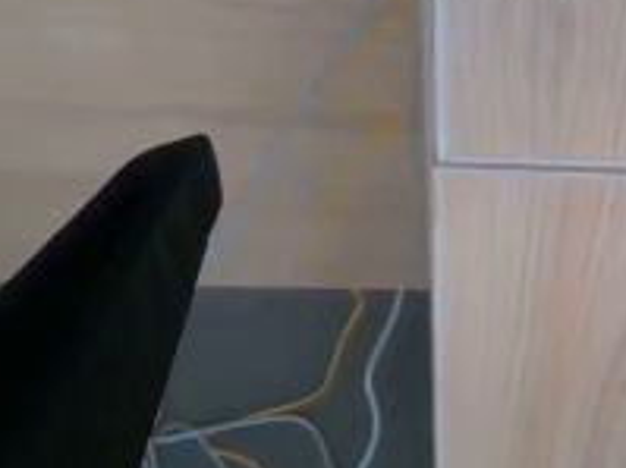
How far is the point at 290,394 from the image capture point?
1207 millimetres

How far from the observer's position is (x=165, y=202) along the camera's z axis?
0.115m

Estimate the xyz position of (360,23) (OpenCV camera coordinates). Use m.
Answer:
(0.045, -0.189, 0.950)

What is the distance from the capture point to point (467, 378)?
0.527 m

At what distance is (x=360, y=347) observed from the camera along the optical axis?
1.228m

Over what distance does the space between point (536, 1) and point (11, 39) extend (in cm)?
78.7

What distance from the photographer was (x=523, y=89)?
1.190 feet

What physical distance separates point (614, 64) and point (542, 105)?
0.104 ft

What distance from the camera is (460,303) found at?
47.4 centimetres

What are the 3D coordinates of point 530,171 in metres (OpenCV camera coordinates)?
(0.083, -0.024, 0.396)

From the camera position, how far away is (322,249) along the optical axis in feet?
4.009

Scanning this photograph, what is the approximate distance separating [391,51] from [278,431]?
0.453 meters

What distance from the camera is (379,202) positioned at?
1.140 meters

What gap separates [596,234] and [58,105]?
2.528 feet

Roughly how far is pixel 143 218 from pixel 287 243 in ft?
3.635

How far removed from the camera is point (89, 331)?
9.8 centimetres

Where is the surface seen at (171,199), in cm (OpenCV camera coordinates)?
(-1.4, -0.4, 11.6)
